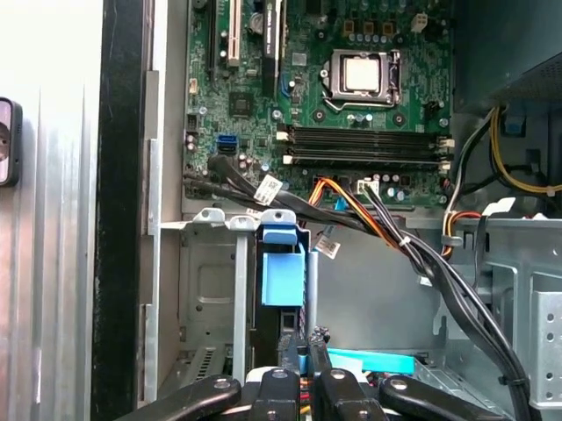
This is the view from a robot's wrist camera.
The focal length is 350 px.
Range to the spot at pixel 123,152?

15.1 cm.

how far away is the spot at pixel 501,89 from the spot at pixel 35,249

42.4 cm.

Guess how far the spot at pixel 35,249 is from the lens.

31.4 cm.

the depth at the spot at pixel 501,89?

27.4 cm.

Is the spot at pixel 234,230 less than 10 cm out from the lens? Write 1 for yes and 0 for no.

0

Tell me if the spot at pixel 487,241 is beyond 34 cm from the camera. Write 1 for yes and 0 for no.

0

